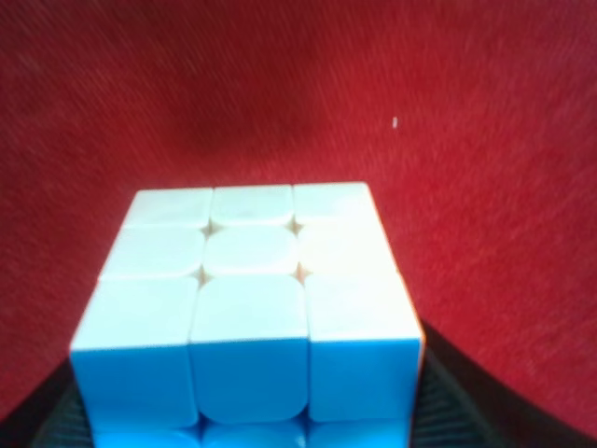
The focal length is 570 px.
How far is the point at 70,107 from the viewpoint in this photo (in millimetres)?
217

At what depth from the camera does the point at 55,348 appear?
245mm

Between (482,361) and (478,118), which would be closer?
(478,118)

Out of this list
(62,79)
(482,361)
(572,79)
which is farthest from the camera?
(482,361)

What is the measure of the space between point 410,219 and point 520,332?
0.274 ft

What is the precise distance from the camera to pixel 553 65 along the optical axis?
0.791 feet

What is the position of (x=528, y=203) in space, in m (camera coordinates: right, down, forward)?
(0.101, -0.014, 0.259)

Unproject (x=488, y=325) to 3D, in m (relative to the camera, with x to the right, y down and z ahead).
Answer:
(0.088, 0.043, 0.276)

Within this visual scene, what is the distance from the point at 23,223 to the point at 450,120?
17.8 cm

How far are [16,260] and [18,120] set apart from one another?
0.06 m

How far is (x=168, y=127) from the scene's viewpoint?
22.5 centimetres

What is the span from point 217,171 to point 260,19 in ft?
0.20

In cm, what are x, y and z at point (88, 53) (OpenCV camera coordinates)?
(-7.9, -6.7, 21.2)

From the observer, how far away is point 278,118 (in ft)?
0.76

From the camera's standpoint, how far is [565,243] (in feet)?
0.88

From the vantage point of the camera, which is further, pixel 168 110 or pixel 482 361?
pixel 482 361

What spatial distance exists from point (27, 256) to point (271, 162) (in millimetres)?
105

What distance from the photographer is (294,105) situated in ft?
0.75

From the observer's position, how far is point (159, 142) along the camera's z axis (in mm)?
226

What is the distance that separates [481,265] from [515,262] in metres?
0.02

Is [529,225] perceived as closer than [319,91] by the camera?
No

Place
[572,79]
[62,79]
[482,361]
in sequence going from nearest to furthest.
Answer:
[62,79], [572,79], [482,361]

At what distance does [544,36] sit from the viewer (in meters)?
0.24
